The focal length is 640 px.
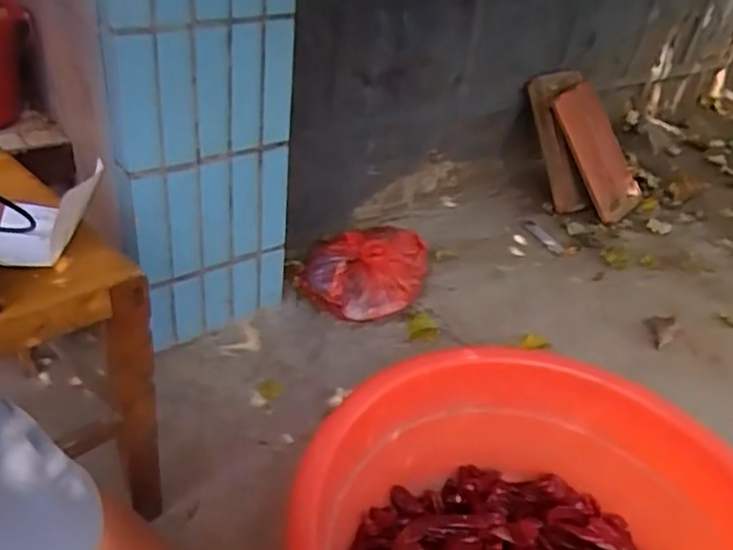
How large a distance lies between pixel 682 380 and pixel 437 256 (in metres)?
0.528

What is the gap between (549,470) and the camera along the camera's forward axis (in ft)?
3.108

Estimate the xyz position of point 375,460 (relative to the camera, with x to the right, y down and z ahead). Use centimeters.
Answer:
(1.2, 25.0, 86.2)

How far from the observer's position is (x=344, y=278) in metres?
1.233

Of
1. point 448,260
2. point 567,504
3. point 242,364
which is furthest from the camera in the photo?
point 448,260

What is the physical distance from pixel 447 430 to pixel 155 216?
0.554m

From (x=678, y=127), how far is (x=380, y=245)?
1242 mm

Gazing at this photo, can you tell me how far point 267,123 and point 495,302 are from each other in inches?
22.94

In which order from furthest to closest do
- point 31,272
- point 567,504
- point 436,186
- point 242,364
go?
point 436,186
point 242,364
point 567,504
point 31,272

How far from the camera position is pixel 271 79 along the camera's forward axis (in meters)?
0.987

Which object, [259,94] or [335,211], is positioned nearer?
[259,94]

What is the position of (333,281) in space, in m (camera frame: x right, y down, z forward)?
(-0.063, 0.012, 1.236)

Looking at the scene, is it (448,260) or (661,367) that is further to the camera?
(448,260)

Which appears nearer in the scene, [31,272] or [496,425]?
[31,272]

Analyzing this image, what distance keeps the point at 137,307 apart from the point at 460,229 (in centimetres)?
99.0

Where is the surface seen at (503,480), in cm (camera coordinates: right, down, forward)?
(20.4, 30.6, 95.2)

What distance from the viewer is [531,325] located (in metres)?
1.263

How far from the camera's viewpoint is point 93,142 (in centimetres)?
110.3

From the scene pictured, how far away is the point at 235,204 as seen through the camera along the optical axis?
1.054 metres

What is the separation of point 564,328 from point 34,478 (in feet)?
3.676

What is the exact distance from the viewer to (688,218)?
1569mm

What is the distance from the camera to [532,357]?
35.76 inches

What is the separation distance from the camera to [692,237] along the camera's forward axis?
153.4 centimetres
